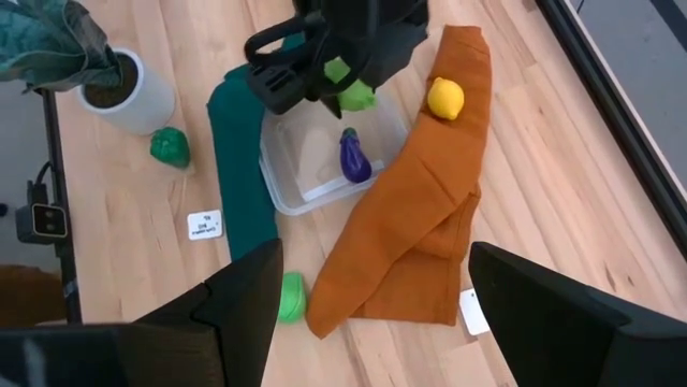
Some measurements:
Operator: what is distance of the tupperware at <323, 161> to the camera
Tell me briefly.
Robot: From the viewpoint of this photo, the tupperware at <323, 161> is 18.4 inches away.
Operator: Quick one: point <59, 36> nearer the lens than point <50, 185>?
Robot: Yes.
Operator: From the camera's point of view, which is nearer: point <140, 134> or point <474, 334>? Tell me briefly.
Robot: Point <140, 134> and point <474, 334> differ in depth, and the closer of them is point <474, 334>.
Operator: Give me the range from the camera to point <142, 92>. Tell me briefly.
Robot: From the viewpoint of this photo, point <142, 92> is 17.7 inches away.
Operator: distance camera point <514, 188>
Tell me briefly.
Robot: Seen from the camera, point <514, 188> lies at a depth of 17.1 inches.
Operator: Please verify whether the lens is less than 51 inches from point <193, 86>.
Robot: Yes.
